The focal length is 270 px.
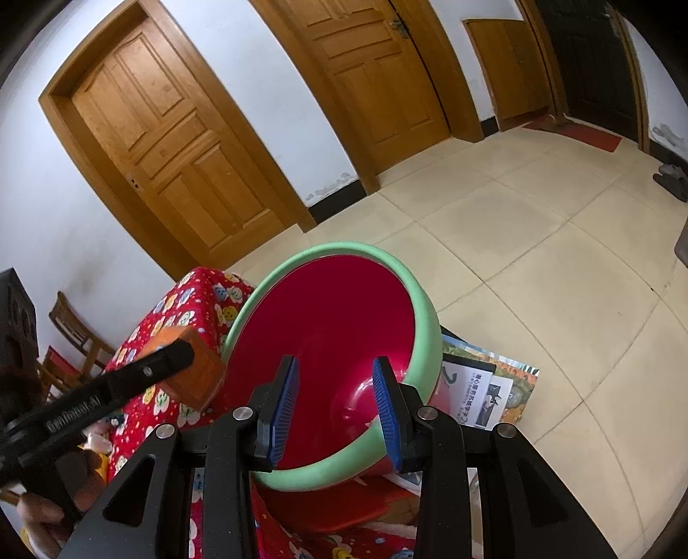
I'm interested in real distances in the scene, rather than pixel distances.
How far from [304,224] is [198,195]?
727 millimetres

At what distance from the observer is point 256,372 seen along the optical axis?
316 millimetres

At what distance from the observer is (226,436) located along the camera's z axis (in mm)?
65

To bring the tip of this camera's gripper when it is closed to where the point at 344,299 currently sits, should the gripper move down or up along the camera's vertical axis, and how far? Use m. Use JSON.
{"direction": "up", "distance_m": 0.029}

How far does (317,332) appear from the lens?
0.366 m

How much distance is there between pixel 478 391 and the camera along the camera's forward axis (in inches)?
13.26

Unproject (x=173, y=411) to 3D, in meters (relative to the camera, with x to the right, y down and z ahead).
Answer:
(-0.152, 0.108, 0.194)

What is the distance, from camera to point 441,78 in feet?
4.072

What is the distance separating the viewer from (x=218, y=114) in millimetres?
1167

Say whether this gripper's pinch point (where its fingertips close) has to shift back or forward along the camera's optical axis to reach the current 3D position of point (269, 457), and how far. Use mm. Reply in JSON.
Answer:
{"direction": "back", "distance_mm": 65}

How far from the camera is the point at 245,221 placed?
1637 mm

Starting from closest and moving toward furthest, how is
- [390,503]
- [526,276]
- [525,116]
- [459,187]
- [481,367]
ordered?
[390,503]
[481,367]
[526,276]
[459,187]
[525,116]

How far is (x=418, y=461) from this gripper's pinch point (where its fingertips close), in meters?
0.070

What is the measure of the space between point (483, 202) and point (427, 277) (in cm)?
50.7

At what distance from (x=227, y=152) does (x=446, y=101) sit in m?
1.510

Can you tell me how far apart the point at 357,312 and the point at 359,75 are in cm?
165.8

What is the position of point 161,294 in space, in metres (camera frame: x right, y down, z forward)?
(-1.232, 0.000, 1.559)

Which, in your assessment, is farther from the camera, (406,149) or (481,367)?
(406,149)

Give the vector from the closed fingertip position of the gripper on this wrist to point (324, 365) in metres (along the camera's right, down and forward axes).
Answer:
(-0.021, 0.069, 0.255)

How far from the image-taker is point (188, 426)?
173 millimetres

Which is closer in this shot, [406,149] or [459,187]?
[459,187]

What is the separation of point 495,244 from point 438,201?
0.433 metres

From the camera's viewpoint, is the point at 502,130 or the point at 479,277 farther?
the point at 502,130

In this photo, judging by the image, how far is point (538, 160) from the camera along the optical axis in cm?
103.3

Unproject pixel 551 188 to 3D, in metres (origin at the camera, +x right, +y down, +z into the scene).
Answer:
(0.998, -0.494, 0.867)

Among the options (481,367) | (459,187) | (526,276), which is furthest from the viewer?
(459,187)

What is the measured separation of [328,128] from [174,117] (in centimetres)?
94.3
